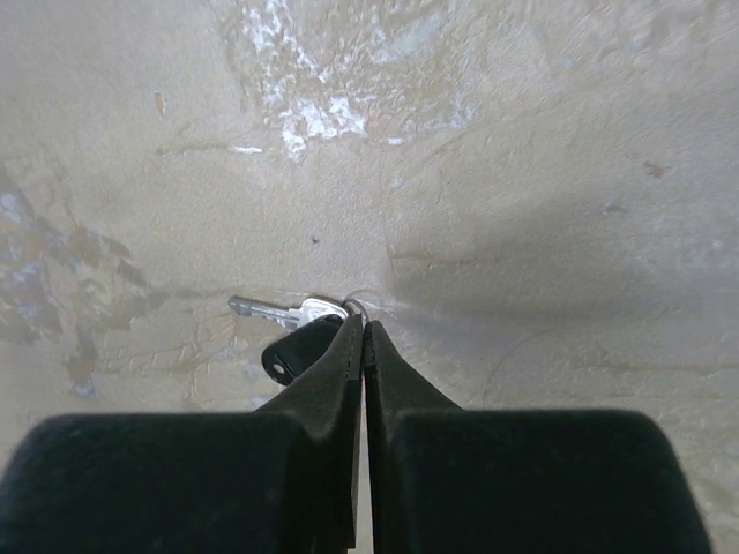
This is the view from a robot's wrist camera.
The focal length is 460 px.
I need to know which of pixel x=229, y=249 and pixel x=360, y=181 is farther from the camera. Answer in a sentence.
Depth comparison of pixel x=229, y=249 and pixel x=360, y=181: the farther is pixel x=229, y=249.
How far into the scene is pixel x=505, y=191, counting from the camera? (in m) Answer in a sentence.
As far as I can tell, pixel x=505, y=191 is 0.135 m from the camera.
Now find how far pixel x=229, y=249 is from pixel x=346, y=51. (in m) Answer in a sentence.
In the real scene, pixel x=346, y=51 and pixel x=229, y=249 are separated by 0.085 m, point to point.
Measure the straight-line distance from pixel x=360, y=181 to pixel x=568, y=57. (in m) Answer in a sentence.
The real-world distance between pixel x=360, y=181 and pixel x=568, y=57 is approximately 0.068 m.
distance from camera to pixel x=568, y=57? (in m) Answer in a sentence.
Pixel x=568, y=57 lies at roughly 0.117 m from the camera.
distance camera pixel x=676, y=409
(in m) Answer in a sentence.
As far as I can tell, pixel x=676, y=409 is 0.146 m from the camera.
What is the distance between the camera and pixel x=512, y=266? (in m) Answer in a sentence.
Looking through the camera, pixel x=512, y=266 is about 0.144 m away.
